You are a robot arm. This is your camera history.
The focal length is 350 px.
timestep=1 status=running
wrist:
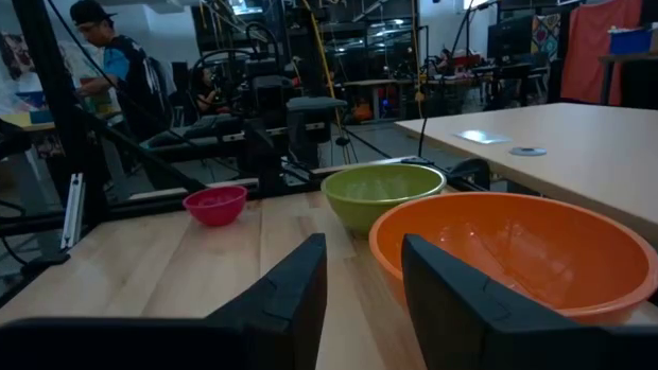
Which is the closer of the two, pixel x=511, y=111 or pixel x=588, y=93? Pixel x=511, y=111.
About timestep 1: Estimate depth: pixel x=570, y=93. About 402 cm.
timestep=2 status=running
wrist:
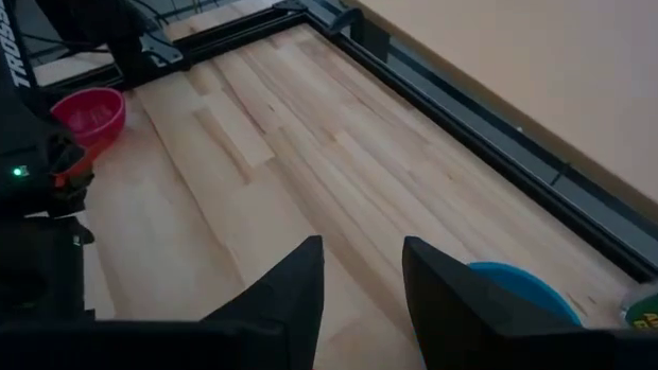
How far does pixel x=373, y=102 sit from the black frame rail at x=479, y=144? About 19 cm.
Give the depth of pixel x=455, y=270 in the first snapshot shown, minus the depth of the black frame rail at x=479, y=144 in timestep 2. -44 cm.
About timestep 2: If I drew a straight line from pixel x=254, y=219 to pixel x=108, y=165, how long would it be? About 26 cm.
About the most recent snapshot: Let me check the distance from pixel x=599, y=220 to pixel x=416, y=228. About 24 cm.
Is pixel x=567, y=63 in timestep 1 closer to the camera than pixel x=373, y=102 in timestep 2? No.
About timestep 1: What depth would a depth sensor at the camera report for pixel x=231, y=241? About 55 cm.
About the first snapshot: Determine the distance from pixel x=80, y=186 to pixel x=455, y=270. About 77 cm.
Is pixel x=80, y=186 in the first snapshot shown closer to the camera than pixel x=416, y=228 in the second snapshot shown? No.
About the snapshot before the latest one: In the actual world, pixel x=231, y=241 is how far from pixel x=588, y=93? About 453 cm.
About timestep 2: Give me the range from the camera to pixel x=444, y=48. About 64 cm.
